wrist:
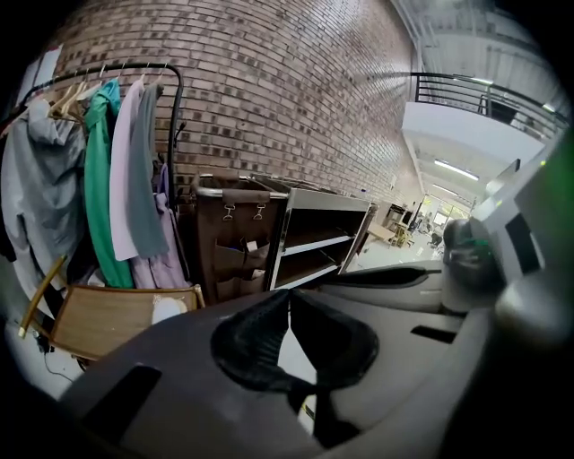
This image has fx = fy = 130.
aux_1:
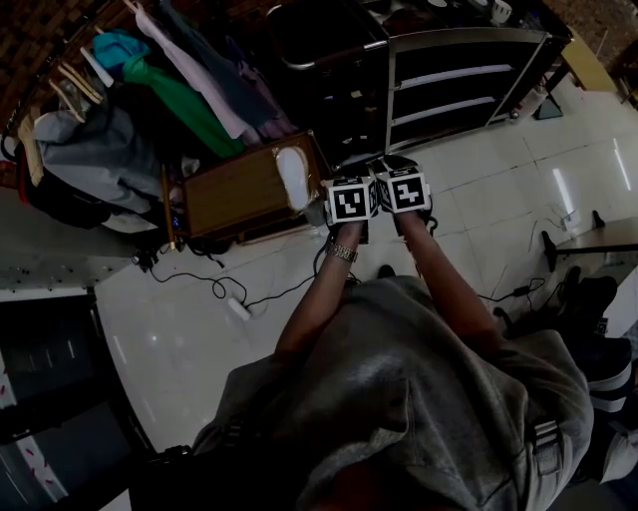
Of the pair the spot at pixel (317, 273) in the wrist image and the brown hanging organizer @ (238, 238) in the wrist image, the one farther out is the spot at pixel (317, 273) in the wrist image.
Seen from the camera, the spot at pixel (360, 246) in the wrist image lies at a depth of 172.4 centimetres.
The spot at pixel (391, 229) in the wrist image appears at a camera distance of 324.1 centimetres.
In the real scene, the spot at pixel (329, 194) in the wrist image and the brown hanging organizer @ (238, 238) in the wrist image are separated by 43.1 centimetres, point to point.
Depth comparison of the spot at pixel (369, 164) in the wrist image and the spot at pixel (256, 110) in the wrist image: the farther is the spot at pixel (369, 164) in the wrist image.
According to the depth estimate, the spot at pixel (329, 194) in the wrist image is 58.9 centimetres from the camera.
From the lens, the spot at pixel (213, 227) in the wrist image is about 42.0 centimetres away.
